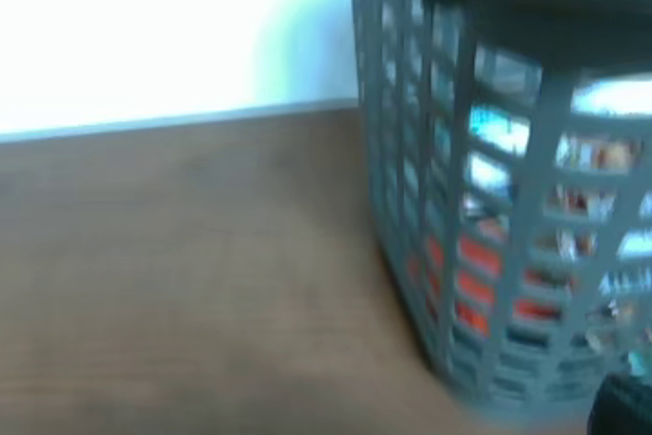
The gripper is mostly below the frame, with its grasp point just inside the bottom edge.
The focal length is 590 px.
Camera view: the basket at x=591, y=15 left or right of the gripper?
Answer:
right
